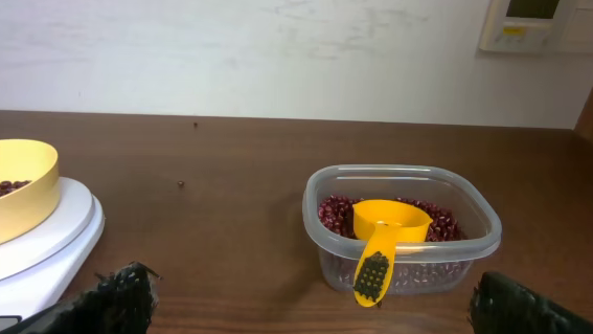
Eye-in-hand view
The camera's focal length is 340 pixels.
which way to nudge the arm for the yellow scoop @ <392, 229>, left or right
Right for the yellow scoop @ <392, 229>.
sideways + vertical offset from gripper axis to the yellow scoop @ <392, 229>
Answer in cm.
The gripper should go 5.8 centimetres to the right and 8.6 centimetres down.
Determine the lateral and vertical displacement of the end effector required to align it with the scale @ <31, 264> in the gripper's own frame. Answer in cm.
In the gripper frame, pointing the fingers straight at the scale @ <31, 264> calls for a shift of 22.5 centimetres to the left and 11.4 centimetres down.
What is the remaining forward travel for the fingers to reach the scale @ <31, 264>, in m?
0.134 metres ahead.
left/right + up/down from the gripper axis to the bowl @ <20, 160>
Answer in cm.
To line the gripper up with the bowl @ <20, 160> in its own frame, it should move 29.0 centimetres to the left and 6.5 centimetres down.
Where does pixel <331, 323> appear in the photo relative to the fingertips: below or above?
In the photo, pixel <331, 323> is below the fingertips.
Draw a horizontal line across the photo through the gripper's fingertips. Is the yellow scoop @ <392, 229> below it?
No.
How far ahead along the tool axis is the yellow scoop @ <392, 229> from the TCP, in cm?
The yellow scoop @ <392, 229> is 14.4 centimetres ahead.
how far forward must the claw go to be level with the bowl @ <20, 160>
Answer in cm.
About 22.4 centimetres along the axis.
